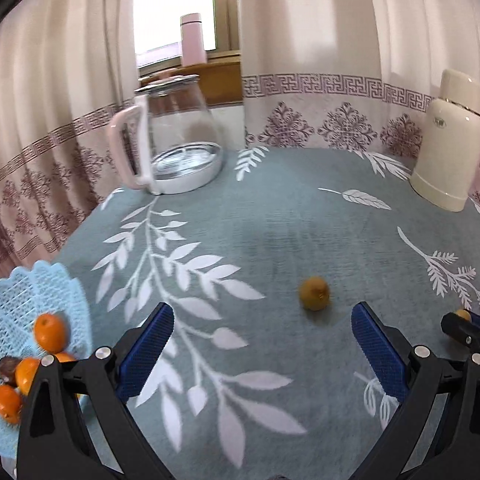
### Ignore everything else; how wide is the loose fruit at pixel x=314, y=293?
0.027m

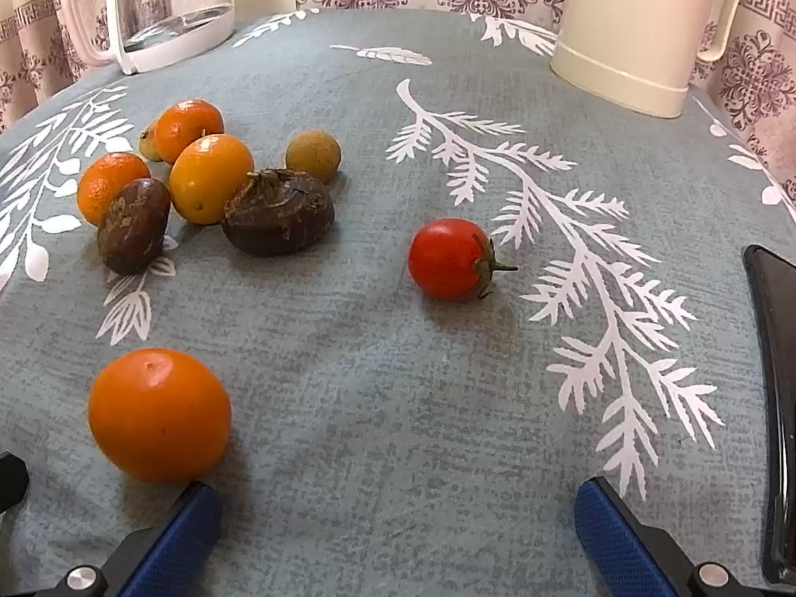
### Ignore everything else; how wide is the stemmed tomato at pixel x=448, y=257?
0.028m

